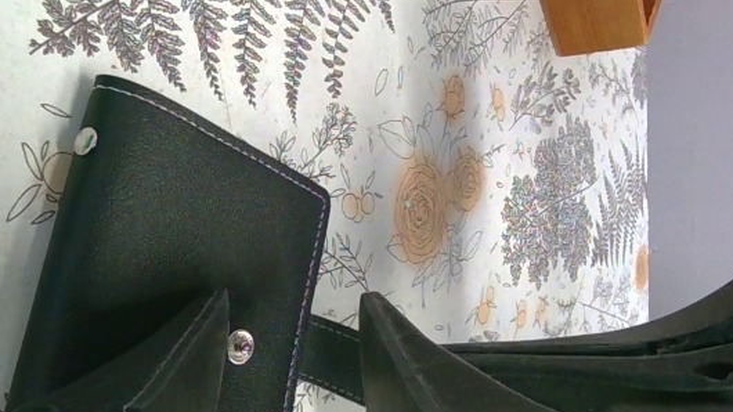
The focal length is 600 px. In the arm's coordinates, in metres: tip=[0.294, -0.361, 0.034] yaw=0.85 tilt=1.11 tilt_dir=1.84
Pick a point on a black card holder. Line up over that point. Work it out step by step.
Black card holder: at (190, 220)
Going straight down, the gripper lands at: (251, 296)
Offset right in the image ≈ -0.019 m
Offset up in the image ≈ 0.020 m
Image right, in the arm's axes = (cos(yaw), sin(yaw)) = (cos(0.85), sin(0.85)) = (0.660, 0.751)
Image up, in the arm's axes = (-sin(yaw), cos(yaw)) = (-0.751, 0.660)
Move = offset right × image right + offset up × image up = -0.019 × (0.660, 0.751) + 0.020 × (-0.751, 0.660) = (-0.028, -0.001) m
Target = tip + move = (0.294, -0.361) + (-0.028, -0.001) = (0.266, -0.362) m
Distance to move = √((-0.028)² + (-0.001)²) = 0.028 m
Lined up already (within 0.02 m)? 0.028 ≥ 0.02, so no
